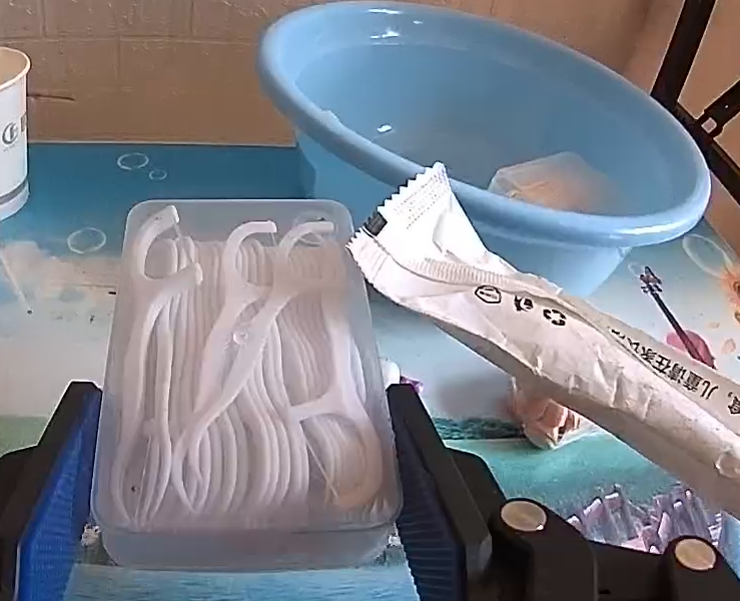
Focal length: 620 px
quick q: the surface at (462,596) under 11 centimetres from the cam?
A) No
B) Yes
B) Yes
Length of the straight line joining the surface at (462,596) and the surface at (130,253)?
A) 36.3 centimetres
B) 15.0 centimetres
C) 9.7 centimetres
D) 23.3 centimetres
C) 9.7 centimetres
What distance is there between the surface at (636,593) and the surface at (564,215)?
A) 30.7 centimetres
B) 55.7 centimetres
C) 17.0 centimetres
C) 17.0 centimetres
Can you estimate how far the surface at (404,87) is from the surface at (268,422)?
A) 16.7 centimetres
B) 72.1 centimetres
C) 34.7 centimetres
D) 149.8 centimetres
C) 34.7 centimetres
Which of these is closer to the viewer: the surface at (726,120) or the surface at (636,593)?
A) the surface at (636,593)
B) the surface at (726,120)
A) the surface at (636,593)
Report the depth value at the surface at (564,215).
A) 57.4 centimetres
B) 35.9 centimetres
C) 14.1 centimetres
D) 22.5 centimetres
D) 22.5 centimetres
